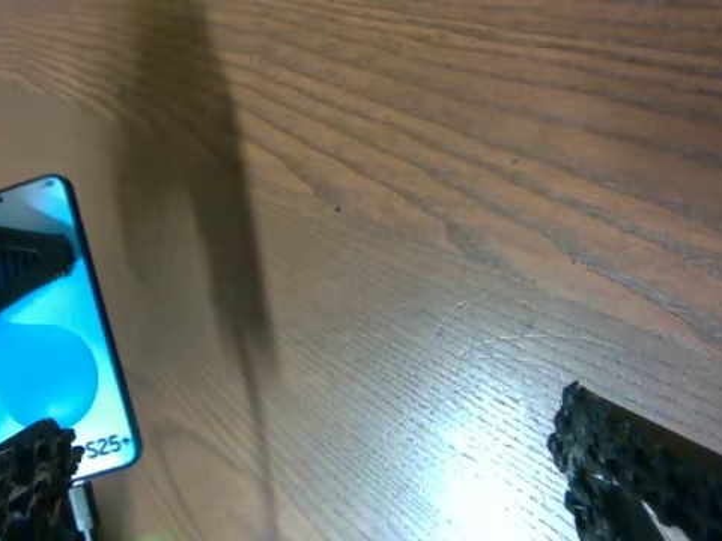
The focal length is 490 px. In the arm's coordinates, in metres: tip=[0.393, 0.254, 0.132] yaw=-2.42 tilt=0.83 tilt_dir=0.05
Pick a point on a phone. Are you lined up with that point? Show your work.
Phone: at (44, 323)
Spot straight below the gripper: (516, 366)
Offset right in the image ≈ -0.196 m
Offset up in the image ≈ 0.013 m
Image right, in the arm's axes = (cos(yaw), sin(yaw)) = (cos(-2.42), sin(-2.42)) = (-0.751, -0.661)
Image up, in the arm's axes = (-sin(yaw), cos(yaw)) = (0.661, -0.751)
Move = offset right · image right + offset up · image up = -0.196 · (-0.751, -0.661) + 0.013 · (0.661, -0.751) = (0.156, 0.120) m
Target = tip + move = (0.393, 0.254) + (0.156, 0.120) = (0.549, 0.374) m
Length of the move = √(0.156² + 0.120²) = 0.197 m
Lined up (within 0.02 m)? 0.197 ≥ 0.02, so no
